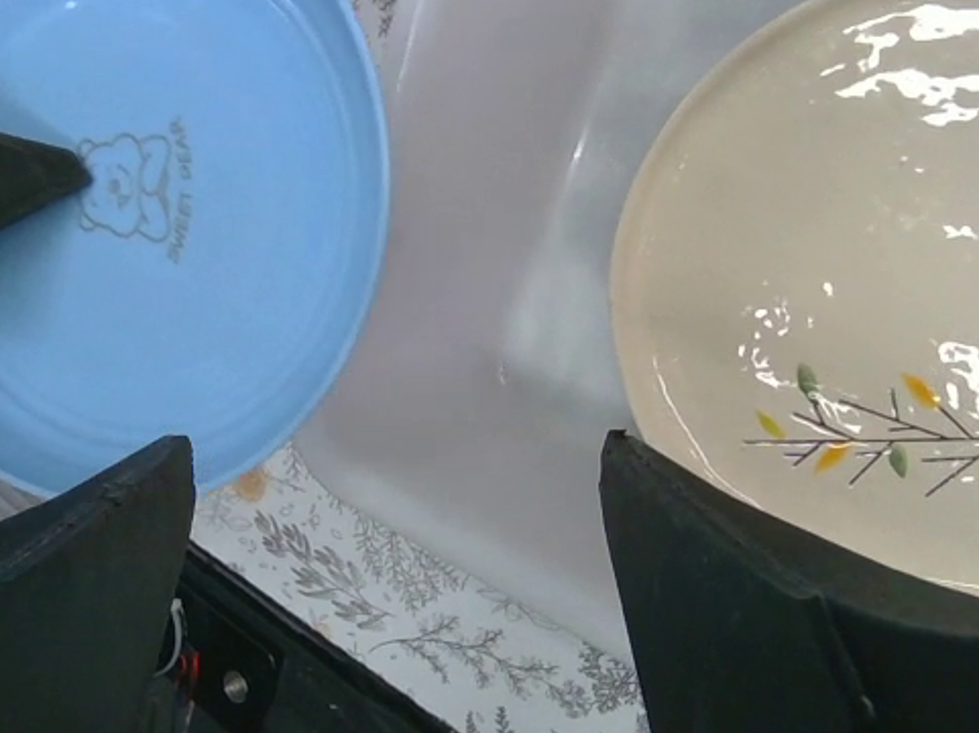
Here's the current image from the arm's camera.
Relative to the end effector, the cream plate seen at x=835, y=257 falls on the right.
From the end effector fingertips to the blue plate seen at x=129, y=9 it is 0.18 metres.
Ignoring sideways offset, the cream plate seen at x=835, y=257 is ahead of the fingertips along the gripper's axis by 0.11 metres.
